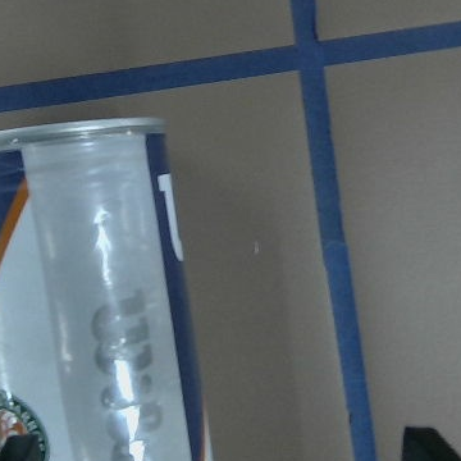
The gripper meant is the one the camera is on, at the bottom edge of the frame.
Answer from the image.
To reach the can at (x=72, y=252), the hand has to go left.
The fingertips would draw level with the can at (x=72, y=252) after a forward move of 16 millimetres.
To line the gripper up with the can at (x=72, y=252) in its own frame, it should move 41 millimetres left and 51 millimetres up.
